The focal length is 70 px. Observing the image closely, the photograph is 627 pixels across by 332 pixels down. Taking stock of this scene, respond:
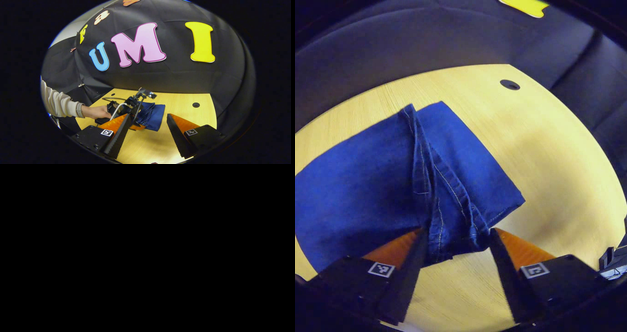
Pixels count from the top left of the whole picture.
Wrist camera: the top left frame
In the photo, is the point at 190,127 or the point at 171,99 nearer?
the point at 190,127

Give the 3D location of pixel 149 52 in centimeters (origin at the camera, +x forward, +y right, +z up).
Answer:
(41.2, 2.2, 22.1)

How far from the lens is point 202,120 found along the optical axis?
270 mm

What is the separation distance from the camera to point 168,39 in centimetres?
32.4

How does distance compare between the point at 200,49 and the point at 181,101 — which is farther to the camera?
the point at 181,101

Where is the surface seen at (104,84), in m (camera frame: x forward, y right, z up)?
(0.945, -0.611, -0.002)

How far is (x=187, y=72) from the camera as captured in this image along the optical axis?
1.313ft

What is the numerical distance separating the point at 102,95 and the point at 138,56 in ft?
3.147

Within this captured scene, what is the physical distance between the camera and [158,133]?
0.977 feet

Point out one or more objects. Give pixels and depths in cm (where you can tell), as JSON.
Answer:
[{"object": "white sleeve", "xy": [57, 104]}, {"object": "table", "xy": [181, 107], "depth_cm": 42.3}, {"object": "jeans", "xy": [152, 113], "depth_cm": 41.9}]

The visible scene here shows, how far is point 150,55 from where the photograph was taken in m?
0.423

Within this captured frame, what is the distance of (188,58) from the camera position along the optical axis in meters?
0.344

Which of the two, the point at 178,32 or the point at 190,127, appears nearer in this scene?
the point at 190,127

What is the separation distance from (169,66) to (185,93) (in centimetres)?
29.0

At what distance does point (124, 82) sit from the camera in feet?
2.347

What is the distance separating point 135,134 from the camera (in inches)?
12.30

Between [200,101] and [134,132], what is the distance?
492 mm

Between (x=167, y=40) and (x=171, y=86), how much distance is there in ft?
1.177
